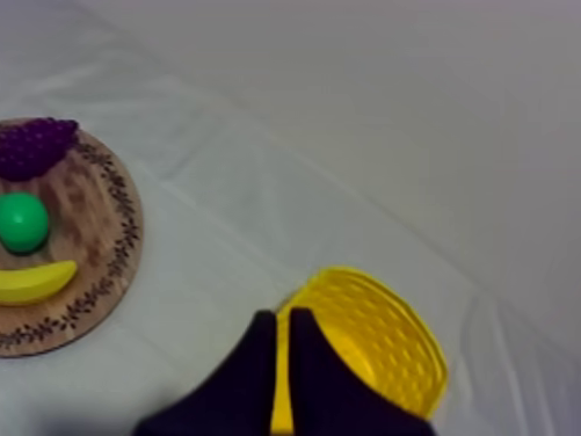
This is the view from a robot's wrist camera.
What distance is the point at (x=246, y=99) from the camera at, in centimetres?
approx. 65.7 cm
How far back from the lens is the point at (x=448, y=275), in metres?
approx. 0.628 m
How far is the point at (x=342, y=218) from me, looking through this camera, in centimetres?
approx. 61.3 cm
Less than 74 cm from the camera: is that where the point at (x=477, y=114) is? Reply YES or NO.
YES
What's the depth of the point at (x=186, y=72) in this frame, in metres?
approx. 0.659 m
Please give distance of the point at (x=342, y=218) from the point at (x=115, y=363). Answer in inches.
approx. 13.8 in
